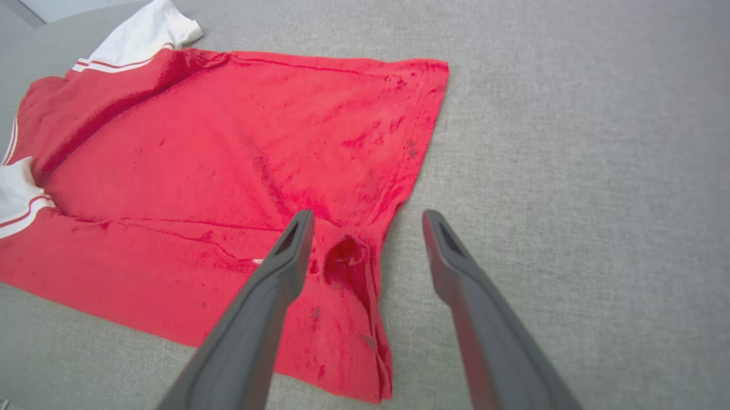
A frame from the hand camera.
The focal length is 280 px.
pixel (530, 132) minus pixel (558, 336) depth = 5 centimetres
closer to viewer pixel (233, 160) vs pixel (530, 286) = pixel (530, 286)
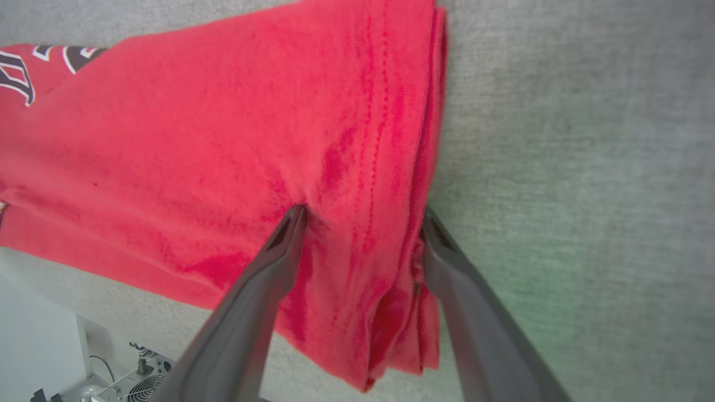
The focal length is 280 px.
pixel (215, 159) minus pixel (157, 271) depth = -3 centimetres
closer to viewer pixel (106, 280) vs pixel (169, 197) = pixel (169, 197)
